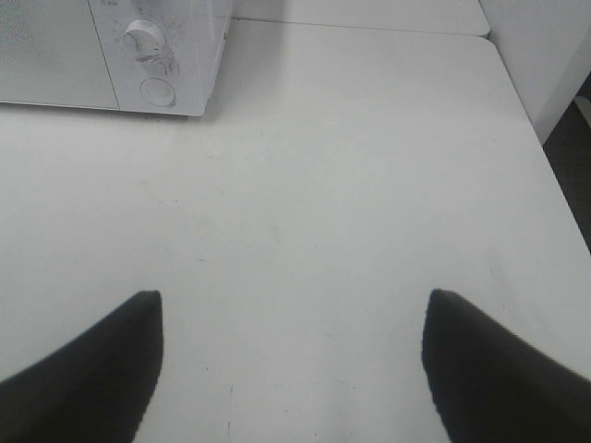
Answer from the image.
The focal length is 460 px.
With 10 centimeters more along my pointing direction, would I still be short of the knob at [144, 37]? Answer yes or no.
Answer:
Yes
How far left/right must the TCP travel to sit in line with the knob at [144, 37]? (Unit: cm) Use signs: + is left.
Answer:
13.0
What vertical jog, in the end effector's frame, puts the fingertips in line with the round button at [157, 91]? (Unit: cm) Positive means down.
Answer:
-0.8
